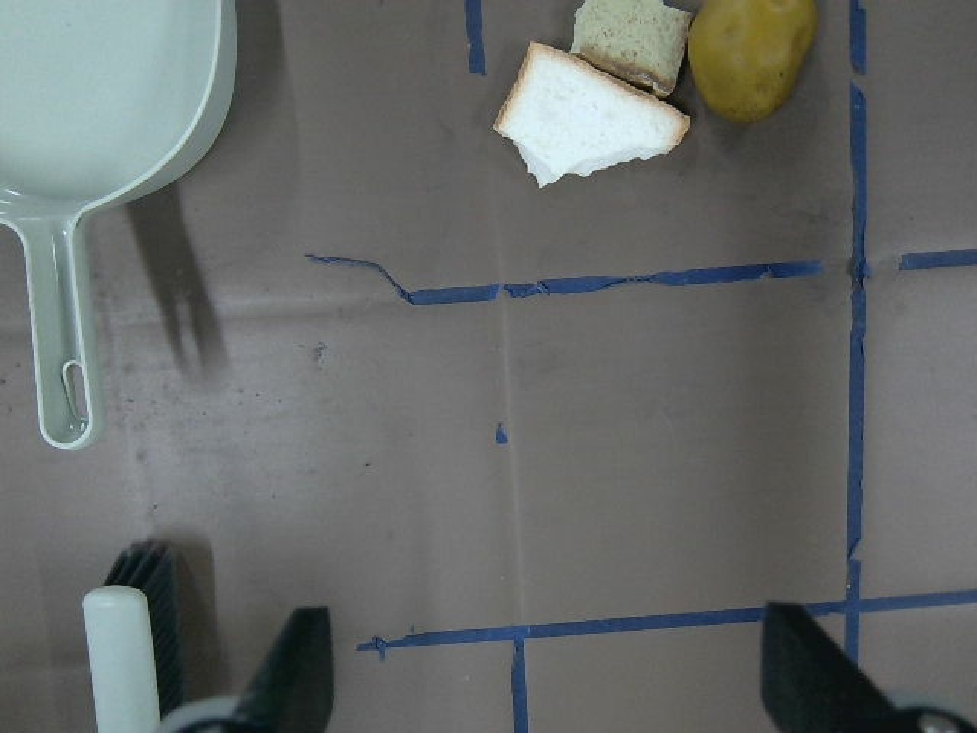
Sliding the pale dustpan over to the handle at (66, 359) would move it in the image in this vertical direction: down.
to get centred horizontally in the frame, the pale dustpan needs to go right.
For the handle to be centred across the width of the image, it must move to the right.
